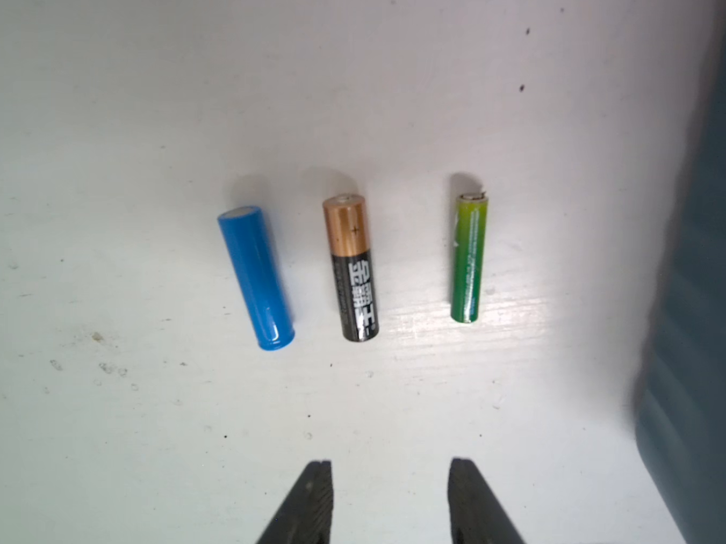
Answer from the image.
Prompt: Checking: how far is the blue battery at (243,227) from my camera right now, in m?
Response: 0.115 meters

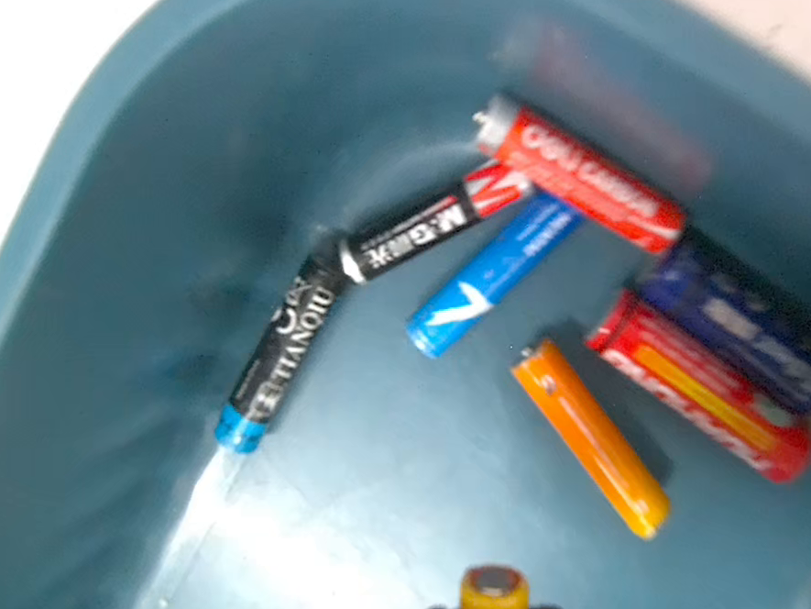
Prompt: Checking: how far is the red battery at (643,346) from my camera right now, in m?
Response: 0.122 meters

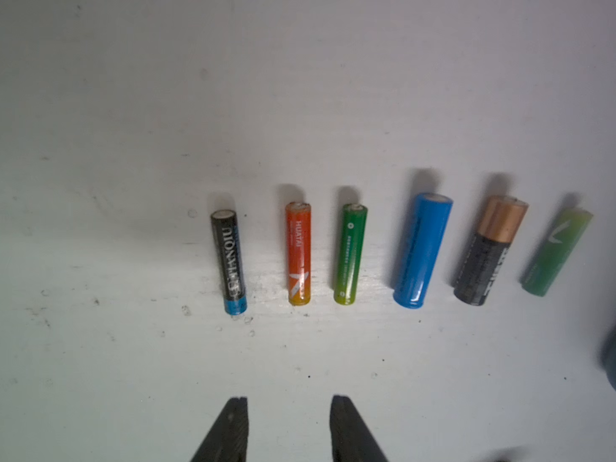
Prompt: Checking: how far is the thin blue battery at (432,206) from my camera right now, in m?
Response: 0.113 meters

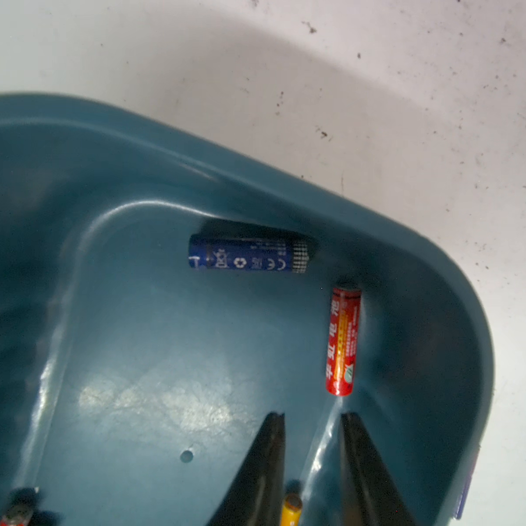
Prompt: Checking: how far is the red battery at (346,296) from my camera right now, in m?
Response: 0.136 meters

